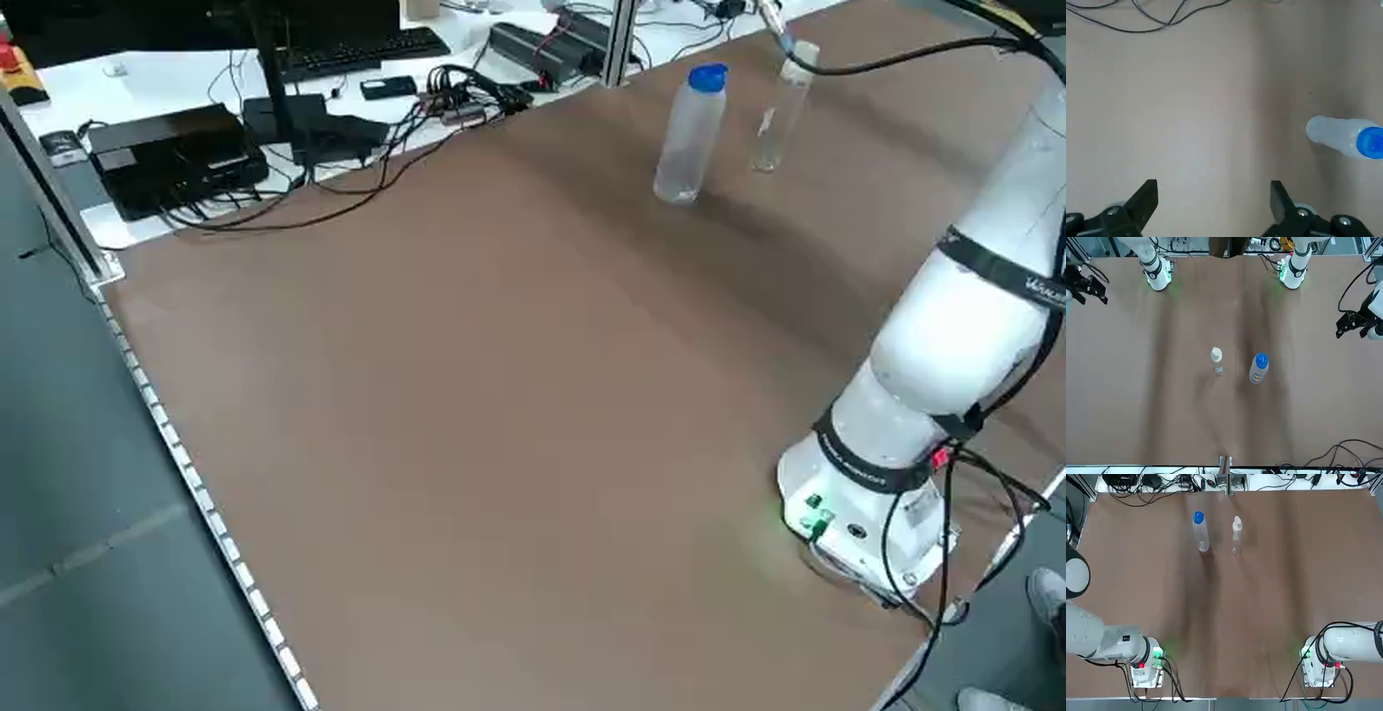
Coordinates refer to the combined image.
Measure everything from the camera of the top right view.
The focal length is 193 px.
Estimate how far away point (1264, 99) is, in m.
0.60
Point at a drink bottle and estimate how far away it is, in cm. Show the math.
Position in the image: (1343, 137)
Opposite edges: (1343, 154), (1346, 119)
Size in pixels = sqrt((1346 - 1343)^2 + (154 - 119)^2) = 35 px
Real size: about 8.2 cm
Depth = focal length * real size / size in pixels = 193 * 8.2 / 35 = 45.2 cm
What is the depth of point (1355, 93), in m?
0.60
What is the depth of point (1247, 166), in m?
0.62
